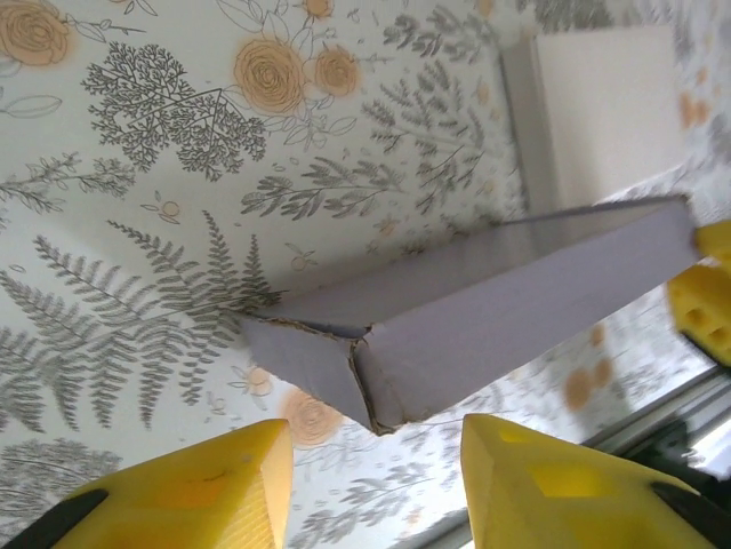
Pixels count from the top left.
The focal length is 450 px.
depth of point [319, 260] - 10.4 inches
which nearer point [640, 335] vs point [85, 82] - point [85, 82]
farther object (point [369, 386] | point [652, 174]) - point [652, 174]
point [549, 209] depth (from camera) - 13.3 inches
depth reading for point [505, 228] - 12.4 inches
